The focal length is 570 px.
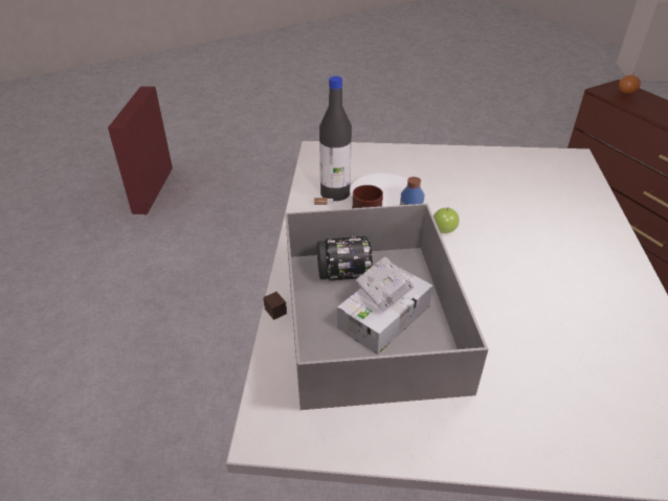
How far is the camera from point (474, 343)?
947 mm

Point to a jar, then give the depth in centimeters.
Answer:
[343,257], 113.2 centimeters

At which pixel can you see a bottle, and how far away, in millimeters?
(335, 145), 1318 millimeters

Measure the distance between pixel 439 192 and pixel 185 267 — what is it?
1.272 metres

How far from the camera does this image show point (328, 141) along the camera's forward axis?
4.317 ft

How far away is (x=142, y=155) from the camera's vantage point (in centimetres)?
253.5

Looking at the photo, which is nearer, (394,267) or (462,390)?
(462,390)

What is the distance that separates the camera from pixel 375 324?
1.013m

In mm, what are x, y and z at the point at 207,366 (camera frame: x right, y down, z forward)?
(-436, 402, 1938)

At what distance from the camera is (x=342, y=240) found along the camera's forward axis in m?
1.155

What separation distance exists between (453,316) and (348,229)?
300 millimetres

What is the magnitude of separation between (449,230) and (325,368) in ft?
1.780

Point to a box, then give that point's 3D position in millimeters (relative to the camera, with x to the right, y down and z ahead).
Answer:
(384, 283), at (91, 61, 1028)

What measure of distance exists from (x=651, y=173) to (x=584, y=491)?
1.379 meters

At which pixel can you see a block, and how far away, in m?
[274, 305], 1.088 m

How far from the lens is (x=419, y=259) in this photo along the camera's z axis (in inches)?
48.86

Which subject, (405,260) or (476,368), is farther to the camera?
(405,260)

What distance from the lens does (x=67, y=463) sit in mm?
1652

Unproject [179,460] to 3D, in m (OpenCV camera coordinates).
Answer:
(-0.460, 0.627, 1.665)

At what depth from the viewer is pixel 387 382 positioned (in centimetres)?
92.2
